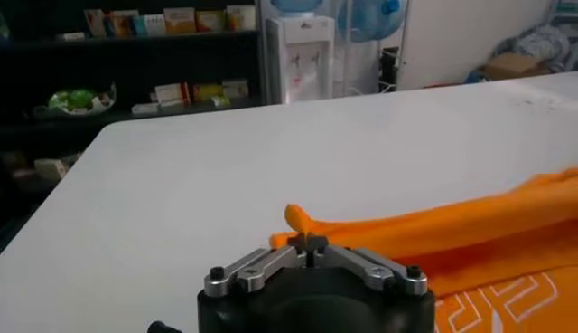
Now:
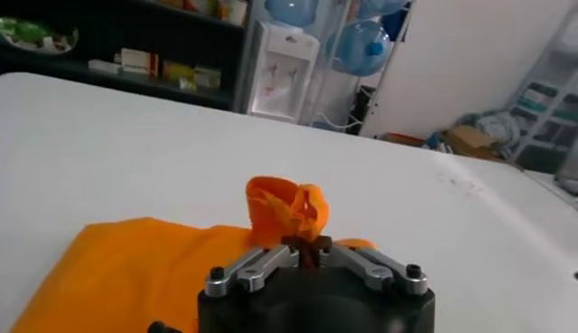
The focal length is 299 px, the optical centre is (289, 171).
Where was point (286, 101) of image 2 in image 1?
[316, 87]
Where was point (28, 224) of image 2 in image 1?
[193, 229]
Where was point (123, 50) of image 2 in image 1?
[156, 88]
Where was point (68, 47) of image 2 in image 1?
[111, 101]
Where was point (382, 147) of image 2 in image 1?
[441, 93]
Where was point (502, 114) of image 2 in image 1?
[543, 28]
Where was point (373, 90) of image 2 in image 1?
[397, 49]
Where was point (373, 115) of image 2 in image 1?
[404, 74]
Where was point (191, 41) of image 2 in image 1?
[211, 59]
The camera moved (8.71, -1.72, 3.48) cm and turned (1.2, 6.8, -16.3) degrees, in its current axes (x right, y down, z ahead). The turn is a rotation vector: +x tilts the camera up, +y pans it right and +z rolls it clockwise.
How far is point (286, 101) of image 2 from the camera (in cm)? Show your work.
Same point in image 1: (316, 87)
Lens distortion: small
Without the rotation = (316, 87) rotated by (-1.2, -6.8, 16.3) degrees = (302, 100)
Parallax in x = 302 - 286 = 16 px
Pixels from centre = 302 - 289 = 13 px
Depth = (focal length * move right - pixels from centre * move ahead) / parallax = (299 * 8.71 - 13 * 3.48) / 16 = (2604.29 - 45.24) / 16 = 2559.05 / 16 = 159.9 cm
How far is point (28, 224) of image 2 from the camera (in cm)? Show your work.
Same point in image 1: (193, 229)
Lens distortion: small
Without the rotation = (193, 229) rotated by (-1.2, -6.8, 16.3) degrees = (138, 202)
Parallax in x = 138 - 28 = 110 px
Pixels from centre = 138 - 289 = -151 px
Depth = (focal length * move right - pixels from centre * move ahead) / parallax = (299 * 8.71 - (-151) * 3.48) / 110 = (2604.29 - (-525.48)) / 110 = 3129.77 / 110 = 28.5 cm
